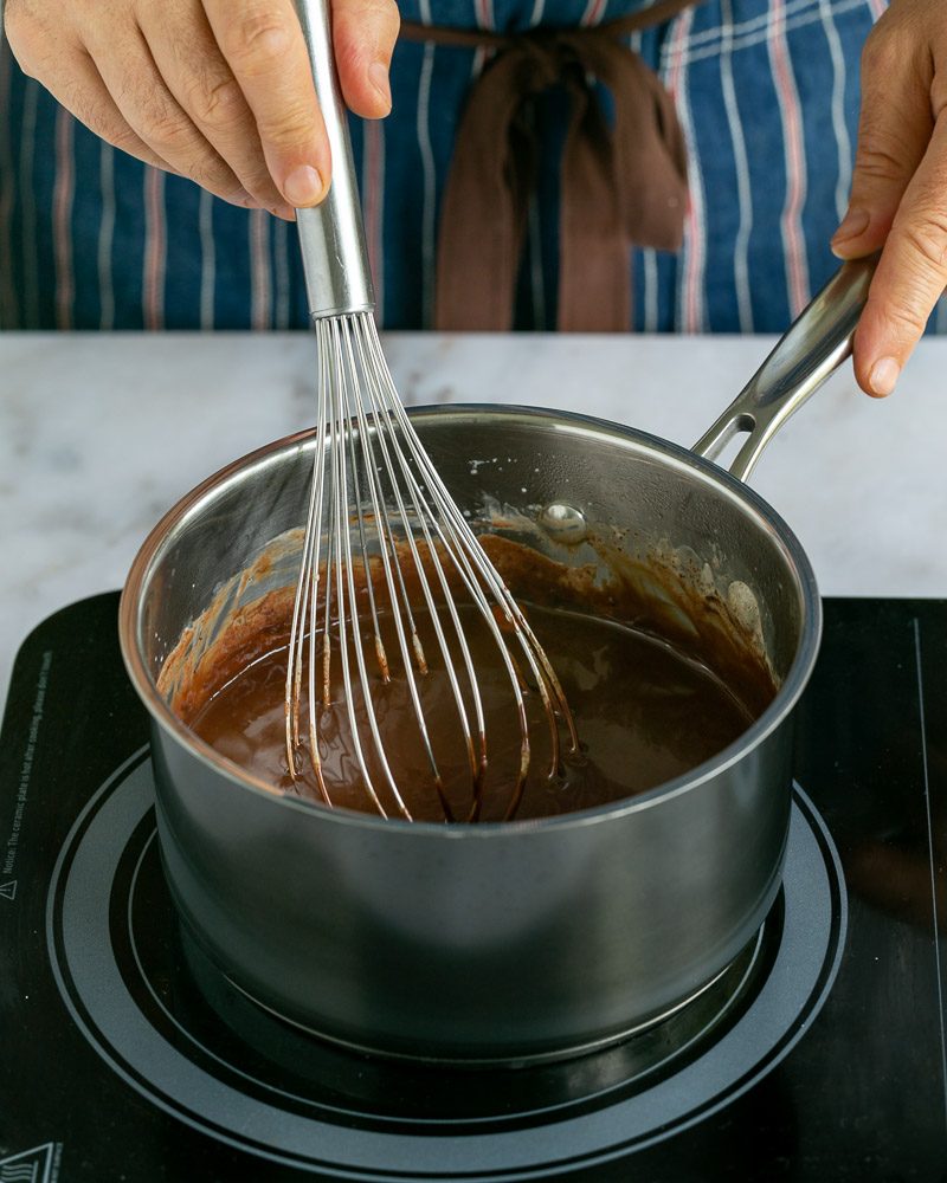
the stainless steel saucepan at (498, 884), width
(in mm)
My estimate is 176 mm.
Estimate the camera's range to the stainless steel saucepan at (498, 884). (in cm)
Close to 49.9 cm.
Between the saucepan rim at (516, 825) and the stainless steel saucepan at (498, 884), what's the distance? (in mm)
Roughly 21 mm.
